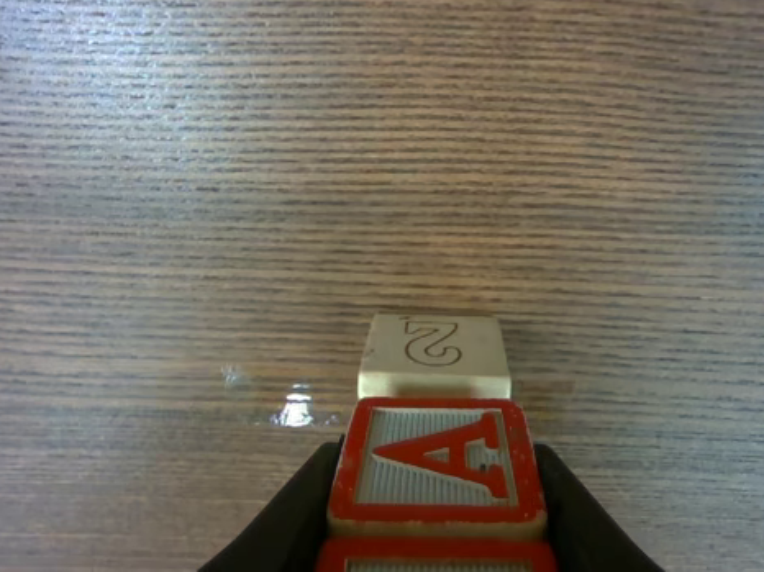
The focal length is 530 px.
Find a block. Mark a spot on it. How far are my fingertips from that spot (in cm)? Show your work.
Where the fingertips would meet: at (438, 470), depth ≈ 9.5 cm
Block: at (435, 356), depth ≈ 11.1 cm
Ahead = object depth - fingertip depth = 11.1 - 9.5 = 1.6 cm
Right of the fingertips ≈ -0.1 cm
Down from the fingertips ≈ -1.8 cm
Total distance = sqrt(ahead^2 + right^2 + down^2) = sqrt(1.6^2 + (-0.1)^2 + (-1.8)^2) = 2.4 cm
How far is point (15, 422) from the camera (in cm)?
14.3
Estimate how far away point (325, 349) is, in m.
0.135
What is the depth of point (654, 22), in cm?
10.9
